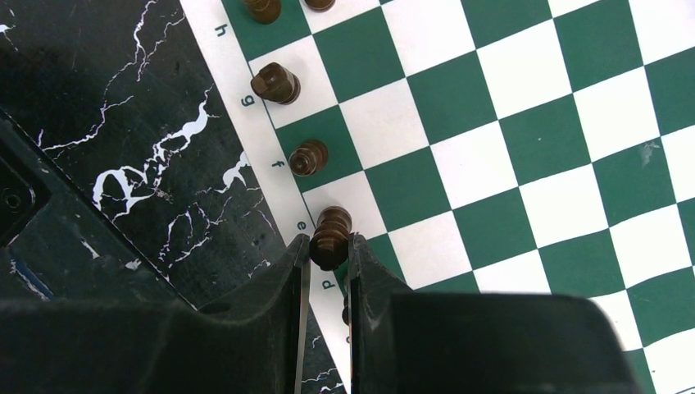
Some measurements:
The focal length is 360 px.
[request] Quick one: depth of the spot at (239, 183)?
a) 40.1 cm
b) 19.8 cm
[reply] b)
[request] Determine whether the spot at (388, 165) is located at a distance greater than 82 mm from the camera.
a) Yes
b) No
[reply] a)
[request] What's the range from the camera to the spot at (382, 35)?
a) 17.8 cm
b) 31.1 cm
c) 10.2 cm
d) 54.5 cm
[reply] a)
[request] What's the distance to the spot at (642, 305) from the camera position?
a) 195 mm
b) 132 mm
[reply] a)
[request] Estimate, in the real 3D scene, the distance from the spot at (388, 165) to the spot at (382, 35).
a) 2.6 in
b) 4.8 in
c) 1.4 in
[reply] a)
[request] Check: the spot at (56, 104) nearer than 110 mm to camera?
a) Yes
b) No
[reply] b)
